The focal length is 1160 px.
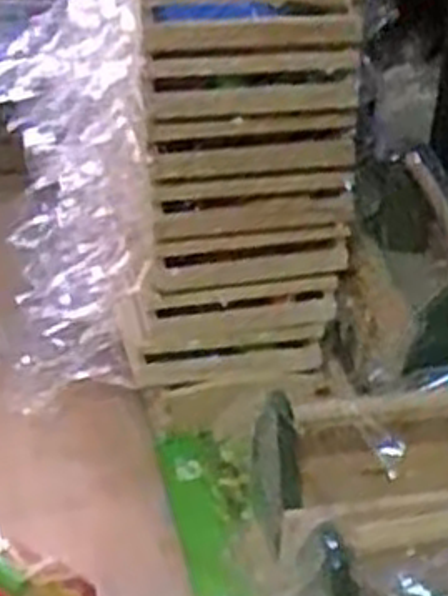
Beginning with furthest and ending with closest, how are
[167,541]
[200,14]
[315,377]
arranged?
1. [315,377]
2. [167,541]
3. [200,14]

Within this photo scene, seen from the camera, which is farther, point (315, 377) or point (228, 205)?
point (315, 377)

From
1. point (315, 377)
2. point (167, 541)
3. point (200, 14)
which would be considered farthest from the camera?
point (315, 377)

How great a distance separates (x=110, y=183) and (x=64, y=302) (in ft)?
0.557

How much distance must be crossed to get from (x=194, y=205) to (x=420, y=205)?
26.5cm

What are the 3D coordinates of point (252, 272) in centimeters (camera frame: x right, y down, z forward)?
(3.4, -3.0, 138.0)

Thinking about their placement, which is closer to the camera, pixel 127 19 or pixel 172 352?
pixel 127 19

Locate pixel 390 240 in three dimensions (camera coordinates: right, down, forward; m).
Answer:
(0.198, -0.068, 1.375)

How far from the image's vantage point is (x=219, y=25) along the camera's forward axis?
1.197 meters

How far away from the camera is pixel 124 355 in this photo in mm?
1429

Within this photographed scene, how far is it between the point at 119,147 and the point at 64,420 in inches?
14.00

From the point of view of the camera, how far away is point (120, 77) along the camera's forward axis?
1258 mm

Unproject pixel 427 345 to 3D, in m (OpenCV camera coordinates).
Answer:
(0.210, 0.049, 1.195)

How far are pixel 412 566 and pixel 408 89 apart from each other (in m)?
0.811

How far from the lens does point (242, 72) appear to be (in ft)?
3.989

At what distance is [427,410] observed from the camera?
1194mm

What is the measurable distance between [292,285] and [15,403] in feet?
1.239

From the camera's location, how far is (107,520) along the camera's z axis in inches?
52.57

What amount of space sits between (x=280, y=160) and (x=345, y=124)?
83mm

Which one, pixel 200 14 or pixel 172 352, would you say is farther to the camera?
pixel 172 352

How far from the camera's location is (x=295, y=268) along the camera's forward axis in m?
1.384

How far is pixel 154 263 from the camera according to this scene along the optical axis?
1346 mm

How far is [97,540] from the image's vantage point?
132.5cm
